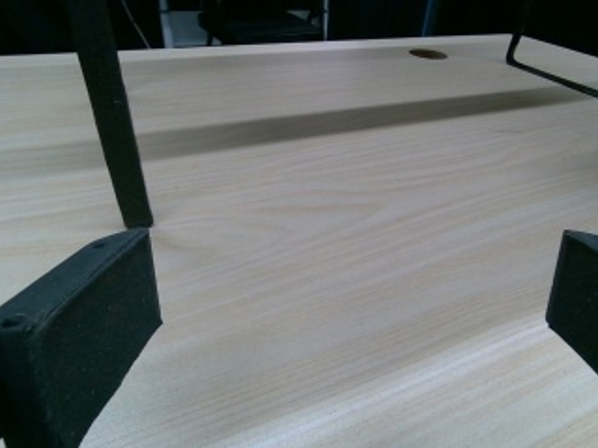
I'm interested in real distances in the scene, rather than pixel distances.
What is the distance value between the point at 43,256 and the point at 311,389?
13.5 centimetres

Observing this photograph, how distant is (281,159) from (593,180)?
8.88 inches

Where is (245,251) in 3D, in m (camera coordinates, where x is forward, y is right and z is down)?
(0.198, -0.026, 0.013)

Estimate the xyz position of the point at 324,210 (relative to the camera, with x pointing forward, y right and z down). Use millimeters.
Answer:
(232, 15, -8)

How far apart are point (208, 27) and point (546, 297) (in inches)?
68.02

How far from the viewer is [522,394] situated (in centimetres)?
14.2

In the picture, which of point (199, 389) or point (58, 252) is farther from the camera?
point (58, 252)

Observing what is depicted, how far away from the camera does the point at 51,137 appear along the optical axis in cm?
28.9

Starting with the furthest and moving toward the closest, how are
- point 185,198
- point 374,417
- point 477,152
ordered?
point 477,152
point 185,198
point 374,417

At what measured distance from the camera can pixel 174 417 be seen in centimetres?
13.0

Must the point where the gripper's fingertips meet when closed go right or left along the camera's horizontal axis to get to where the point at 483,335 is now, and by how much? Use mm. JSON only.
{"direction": "right", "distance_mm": 61}

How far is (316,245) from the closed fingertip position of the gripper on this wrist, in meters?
0.09

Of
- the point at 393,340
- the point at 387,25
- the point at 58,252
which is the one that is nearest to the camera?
the point at 393,340

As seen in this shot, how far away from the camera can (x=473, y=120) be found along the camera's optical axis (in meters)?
0.37

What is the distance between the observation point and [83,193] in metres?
0.23

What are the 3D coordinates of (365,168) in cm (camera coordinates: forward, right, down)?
(27.7, 4.6, -3.8)

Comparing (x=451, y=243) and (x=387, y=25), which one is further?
(x=387, y=25)

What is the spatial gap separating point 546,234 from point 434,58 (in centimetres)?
40.8

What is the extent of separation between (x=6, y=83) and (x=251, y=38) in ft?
3.92

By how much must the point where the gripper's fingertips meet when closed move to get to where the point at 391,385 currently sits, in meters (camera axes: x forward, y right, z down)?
(0.031, 0.018, 0.051)

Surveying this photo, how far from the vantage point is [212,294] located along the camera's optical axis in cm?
17.3

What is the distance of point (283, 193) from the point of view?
0.24 m

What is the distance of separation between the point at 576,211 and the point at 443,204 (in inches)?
3.39

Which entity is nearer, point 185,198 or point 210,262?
point 210,262

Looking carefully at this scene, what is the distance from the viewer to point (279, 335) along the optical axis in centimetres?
15.8

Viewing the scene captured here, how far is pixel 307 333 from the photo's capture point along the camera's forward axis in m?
0.16

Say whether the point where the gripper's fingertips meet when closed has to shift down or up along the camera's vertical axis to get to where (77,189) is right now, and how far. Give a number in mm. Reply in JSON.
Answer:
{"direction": "up", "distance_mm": 26}
